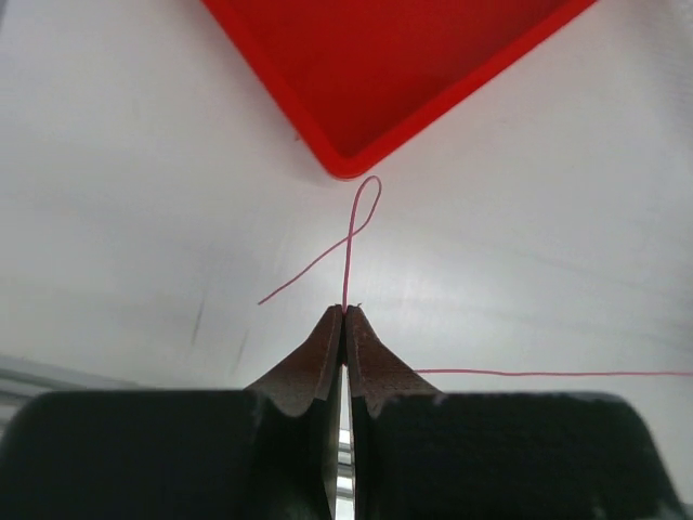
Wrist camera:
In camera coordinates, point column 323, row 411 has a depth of 62 mm.
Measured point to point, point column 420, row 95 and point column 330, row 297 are 192 mm apart.
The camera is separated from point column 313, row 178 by 370 mm.
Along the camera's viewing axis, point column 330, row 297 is 374 mm out.
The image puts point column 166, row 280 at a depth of 367 mm.
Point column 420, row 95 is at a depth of 363 mm.
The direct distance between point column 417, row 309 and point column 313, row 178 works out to 148 mm.
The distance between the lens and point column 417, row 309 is 378 mm.
